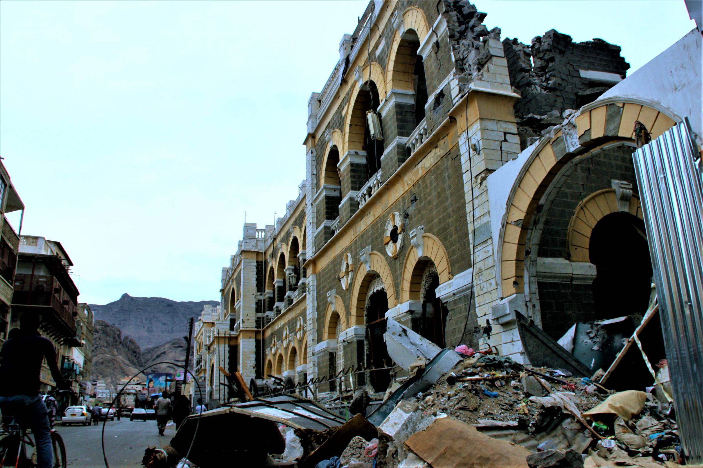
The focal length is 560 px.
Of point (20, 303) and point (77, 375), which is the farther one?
point (77, 375)

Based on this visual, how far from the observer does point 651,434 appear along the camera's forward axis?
4652 millimetres

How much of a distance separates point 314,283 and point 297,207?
214 inches

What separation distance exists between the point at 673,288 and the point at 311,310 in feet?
43.1

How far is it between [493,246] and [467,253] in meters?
0.74

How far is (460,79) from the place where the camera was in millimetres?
9078

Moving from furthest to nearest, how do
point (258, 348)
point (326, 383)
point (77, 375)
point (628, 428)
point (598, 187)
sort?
1. point (77, 375)
2. point (258, 348)
3. point (326, 383)
4. point (598, 187)
5. point (628, 428)

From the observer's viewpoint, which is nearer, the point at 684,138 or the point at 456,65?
the point at 684,138

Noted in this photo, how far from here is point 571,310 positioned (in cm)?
795

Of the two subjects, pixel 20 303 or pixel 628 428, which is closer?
pixel 628 428

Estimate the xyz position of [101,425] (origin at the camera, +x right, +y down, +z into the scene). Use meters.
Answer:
(-11.44, 8.77, 25.42)

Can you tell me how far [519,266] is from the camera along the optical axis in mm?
7672

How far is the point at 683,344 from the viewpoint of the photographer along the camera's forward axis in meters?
4.71

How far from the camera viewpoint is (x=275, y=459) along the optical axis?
6.69 metres

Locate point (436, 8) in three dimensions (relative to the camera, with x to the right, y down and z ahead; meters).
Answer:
(1.51, -4.02, 9.91)

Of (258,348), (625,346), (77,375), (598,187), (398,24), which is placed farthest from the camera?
(77,375)

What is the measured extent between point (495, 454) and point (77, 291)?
4337 cm

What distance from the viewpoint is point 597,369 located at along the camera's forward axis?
6891mm

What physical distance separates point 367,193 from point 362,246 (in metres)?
1.27

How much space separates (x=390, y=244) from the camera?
1159 cm

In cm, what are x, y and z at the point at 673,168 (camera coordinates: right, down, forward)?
(294, -60, 508)

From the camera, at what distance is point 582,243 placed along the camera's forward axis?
8.34m

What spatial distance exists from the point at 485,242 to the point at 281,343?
16042 mm
